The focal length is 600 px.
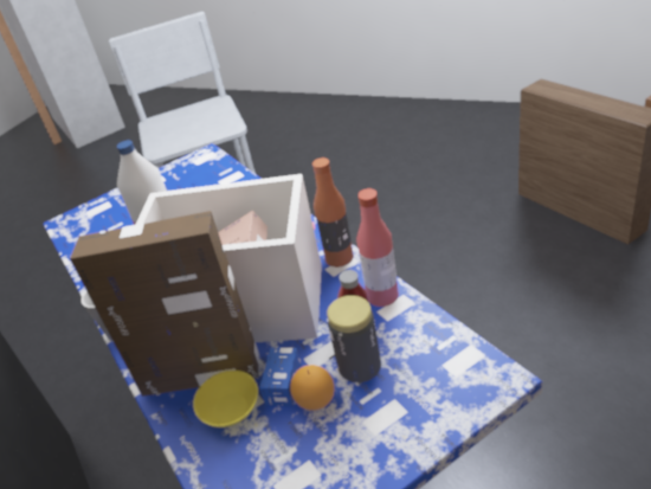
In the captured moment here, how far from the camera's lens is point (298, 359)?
3.360ft

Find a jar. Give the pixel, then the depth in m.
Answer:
(354,339), 0.925 m

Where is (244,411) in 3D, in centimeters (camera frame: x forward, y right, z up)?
(98.0, -13.2, -27.0)

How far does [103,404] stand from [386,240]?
55.39 inches

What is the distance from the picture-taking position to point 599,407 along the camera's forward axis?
1751 millimetres

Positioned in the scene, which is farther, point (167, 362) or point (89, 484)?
point (89, 484)

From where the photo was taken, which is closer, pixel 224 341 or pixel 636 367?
pixel 224 341

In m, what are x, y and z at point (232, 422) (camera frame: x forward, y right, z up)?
(0.932, -0.144, -0.273)

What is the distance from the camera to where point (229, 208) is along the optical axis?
1141 mm

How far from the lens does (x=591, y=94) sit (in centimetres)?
213.5

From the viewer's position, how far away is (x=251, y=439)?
0.942 meters

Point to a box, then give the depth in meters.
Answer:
(168, 301), 0.908 meters

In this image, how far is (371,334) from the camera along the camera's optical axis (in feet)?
3.082

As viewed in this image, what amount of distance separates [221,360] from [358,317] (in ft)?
0.811

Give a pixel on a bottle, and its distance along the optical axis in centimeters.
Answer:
(375, 253), 104.1 centimeters

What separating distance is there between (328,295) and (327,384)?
0.253m

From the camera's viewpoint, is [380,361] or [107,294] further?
[380,361]

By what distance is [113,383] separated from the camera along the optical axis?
2077 mm

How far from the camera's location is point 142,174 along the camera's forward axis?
44.77 inches

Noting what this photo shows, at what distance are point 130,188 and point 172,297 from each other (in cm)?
33.2
